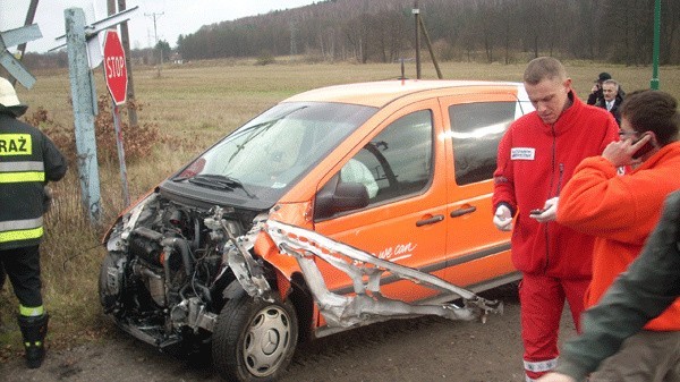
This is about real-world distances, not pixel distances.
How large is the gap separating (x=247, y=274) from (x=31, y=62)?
7.05 m

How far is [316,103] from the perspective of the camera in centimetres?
493

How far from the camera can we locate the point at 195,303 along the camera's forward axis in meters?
3.96

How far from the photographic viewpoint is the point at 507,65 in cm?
6059

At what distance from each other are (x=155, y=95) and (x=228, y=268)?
123 feet

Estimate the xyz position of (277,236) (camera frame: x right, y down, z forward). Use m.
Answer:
(-0.34, 0.25, 3.74)

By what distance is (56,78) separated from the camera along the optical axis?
1310 centimetres

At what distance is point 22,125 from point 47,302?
1.44 m

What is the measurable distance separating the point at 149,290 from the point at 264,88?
139 ft

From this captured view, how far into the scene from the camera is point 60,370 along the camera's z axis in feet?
14.0

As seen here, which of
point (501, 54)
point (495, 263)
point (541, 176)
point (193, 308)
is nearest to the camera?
point (541, 176)

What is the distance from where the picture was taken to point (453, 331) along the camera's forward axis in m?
4.89

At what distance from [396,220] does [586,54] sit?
58.1 metres

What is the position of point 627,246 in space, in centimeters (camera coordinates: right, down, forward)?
(104, 20, 251)

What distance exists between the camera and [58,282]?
17.5 ft

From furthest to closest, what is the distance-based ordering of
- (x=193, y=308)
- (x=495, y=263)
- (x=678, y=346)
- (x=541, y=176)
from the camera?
1. (x=495, y=263)
2. (x=193, y=308)
3. (x=541, y=176)
4. (x=678, y=346)

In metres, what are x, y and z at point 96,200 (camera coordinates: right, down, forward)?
(-2.27, 0.08, 6.45)

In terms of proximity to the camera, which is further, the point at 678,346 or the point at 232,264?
the point at 232,264

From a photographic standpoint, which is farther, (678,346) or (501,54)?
(501,54)

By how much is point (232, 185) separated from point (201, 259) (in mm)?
526

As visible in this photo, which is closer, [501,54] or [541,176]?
[541,176]

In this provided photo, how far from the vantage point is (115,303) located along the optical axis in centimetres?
444

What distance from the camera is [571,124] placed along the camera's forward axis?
3277 millimetres
